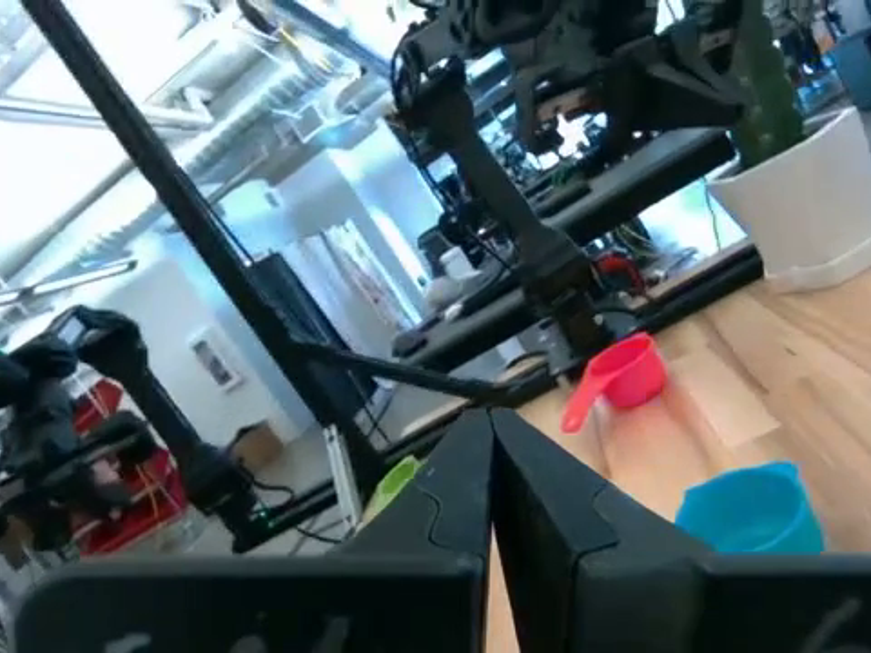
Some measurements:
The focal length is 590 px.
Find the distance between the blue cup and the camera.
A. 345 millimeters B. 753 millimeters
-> A. 345 millimeters
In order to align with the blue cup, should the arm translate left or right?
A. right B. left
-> A. right
